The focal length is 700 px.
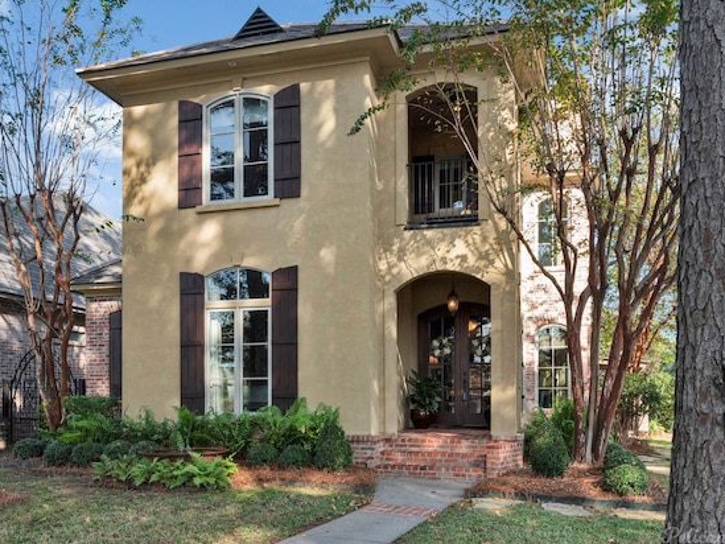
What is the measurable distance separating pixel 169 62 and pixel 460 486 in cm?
795

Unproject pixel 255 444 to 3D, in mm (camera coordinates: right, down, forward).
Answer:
(-1513, 2442, 9940)

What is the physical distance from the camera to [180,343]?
1141 centimetres

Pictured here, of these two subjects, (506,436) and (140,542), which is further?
(506,436)

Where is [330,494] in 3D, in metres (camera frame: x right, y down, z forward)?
(-0.38, 2.69, 8.45)

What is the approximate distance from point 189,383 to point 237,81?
496cm

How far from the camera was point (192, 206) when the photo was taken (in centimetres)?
1156

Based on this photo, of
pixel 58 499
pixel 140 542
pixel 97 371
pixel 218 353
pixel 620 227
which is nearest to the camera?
pixel 140 542

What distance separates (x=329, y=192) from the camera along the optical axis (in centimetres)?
1081

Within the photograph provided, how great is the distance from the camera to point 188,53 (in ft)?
37.7

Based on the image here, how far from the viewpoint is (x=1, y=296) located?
15.2 meters

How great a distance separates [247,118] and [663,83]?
20.8 ft

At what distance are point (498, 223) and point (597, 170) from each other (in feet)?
5.70

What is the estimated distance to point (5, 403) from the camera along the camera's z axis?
15235mm

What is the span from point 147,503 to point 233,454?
1.95 metres

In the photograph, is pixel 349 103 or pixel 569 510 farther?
pixel 349 103

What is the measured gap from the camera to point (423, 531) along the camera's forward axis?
685 cm

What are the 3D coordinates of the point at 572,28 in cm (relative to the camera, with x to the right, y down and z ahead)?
(285, -331, 935)

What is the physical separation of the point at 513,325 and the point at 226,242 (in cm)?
473

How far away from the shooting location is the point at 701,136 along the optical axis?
3923 millimetres

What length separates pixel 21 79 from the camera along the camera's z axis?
500 inches

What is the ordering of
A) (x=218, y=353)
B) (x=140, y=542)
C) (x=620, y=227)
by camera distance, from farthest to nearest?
(x=218, y=353)
(x=620, y=227)
(x=140, y=542)

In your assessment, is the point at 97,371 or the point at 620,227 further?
the point at 97,371
